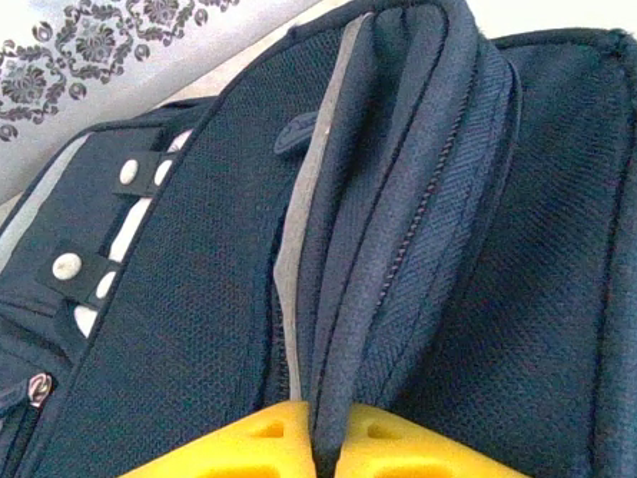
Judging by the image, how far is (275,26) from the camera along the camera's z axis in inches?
20.39

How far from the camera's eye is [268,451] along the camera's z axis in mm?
74

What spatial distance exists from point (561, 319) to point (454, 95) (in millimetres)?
43

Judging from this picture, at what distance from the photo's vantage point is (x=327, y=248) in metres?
0.101

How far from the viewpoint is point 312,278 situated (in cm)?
9.9

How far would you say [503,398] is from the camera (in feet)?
0.312

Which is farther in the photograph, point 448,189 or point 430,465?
point 448,189

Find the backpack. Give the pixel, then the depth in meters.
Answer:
(530, 238), 0.108 meters

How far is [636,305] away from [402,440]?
0.044 metres

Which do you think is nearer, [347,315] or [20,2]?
[347,315]

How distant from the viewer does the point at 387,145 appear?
9.9cm

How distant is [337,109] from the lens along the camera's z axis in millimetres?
110

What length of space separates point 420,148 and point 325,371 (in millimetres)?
39

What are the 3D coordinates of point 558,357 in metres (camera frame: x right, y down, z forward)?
(0.040, 0.020, 0.094)

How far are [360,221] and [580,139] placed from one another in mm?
52

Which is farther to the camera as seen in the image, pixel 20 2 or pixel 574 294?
pixel 20 2

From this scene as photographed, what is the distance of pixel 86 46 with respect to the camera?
1.360 feet

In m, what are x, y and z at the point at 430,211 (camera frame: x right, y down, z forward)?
(0.019, -0.005, 0.094)
